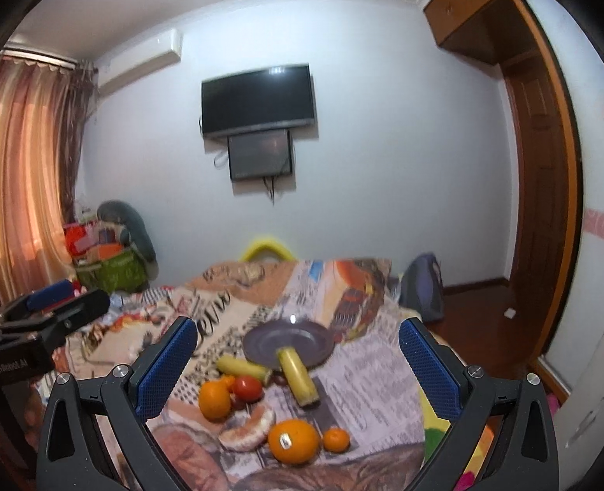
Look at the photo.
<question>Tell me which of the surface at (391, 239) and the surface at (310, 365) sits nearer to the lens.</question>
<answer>the surface at (310, 365)</answer>
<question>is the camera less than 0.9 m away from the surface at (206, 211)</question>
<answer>nope</answer>
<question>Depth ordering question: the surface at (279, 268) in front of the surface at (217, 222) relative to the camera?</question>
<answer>yep</answer>
